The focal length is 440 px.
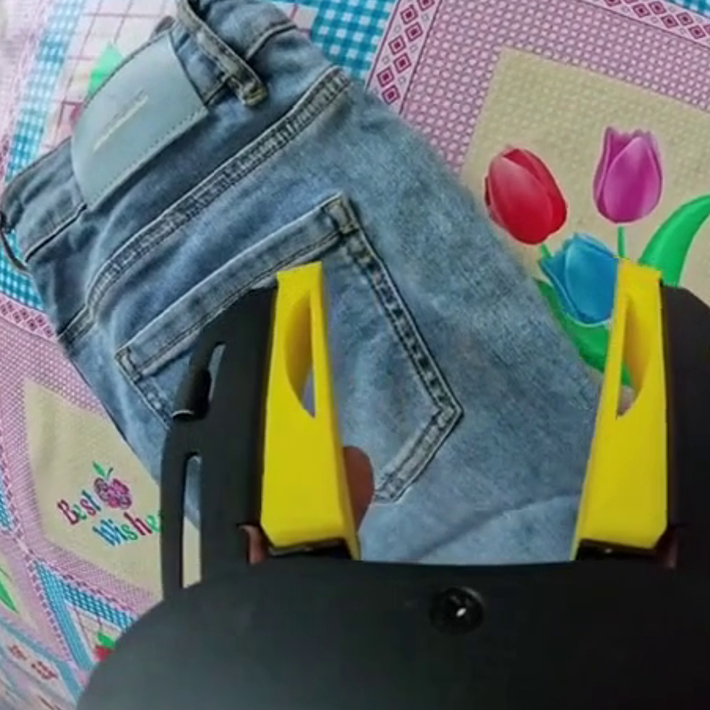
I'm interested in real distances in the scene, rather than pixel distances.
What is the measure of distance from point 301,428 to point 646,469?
63 millimetres

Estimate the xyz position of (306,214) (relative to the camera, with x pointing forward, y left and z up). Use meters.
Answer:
(0.190, 0.023, 0.060)

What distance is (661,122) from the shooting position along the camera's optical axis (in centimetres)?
15.9

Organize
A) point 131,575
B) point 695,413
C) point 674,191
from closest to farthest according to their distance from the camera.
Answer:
1. point 695,413
2. point 674,191
3. point 131,575

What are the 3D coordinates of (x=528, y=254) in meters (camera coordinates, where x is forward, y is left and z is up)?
(0.195, -0.081, 0.047)

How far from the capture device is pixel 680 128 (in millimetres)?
157

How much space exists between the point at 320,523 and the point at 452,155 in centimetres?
17.5

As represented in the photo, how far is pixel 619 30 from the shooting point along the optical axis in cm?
14.9

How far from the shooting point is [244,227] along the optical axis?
0.646 ft

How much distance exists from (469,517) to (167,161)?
0.789ft

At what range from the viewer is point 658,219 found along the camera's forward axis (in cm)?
17.6

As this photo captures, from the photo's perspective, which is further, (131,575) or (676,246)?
(131,575)

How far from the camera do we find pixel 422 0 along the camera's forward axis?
16.8cm

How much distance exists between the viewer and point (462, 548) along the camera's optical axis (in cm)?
25.1

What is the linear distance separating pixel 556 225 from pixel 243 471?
0.177m

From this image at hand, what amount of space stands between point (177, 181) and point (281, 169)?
0.054 metres

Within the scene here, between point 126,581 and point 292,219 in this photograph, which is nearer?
point 292,219

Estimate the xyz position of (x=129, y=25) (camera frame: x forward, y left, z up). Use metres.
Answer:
(0.202, 0.147, 0.179)

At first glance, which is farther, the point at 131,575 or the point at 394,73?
the point at 131,575

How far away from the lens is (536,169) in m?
0.182

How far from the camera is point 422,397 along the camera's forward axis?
214mm

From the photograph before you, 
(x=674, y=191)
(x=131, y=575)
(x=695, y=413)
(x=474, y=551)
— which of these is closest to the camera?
(x=695, y=413)

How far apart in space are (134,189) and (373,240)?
0.123 meters
